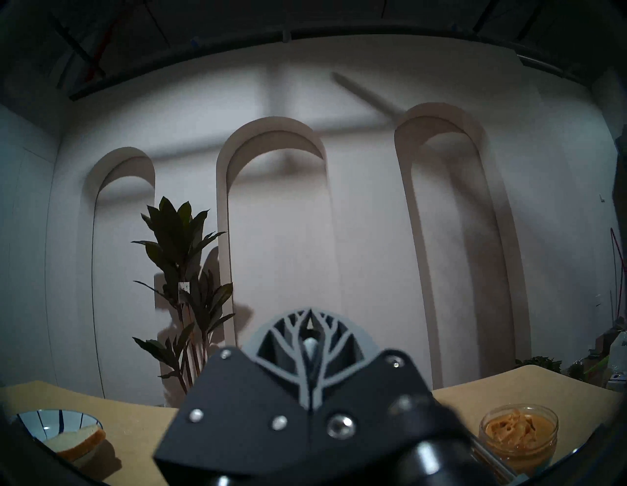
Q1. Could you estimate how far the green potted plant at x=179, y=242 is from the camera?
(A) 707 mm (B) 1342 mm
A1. (B)

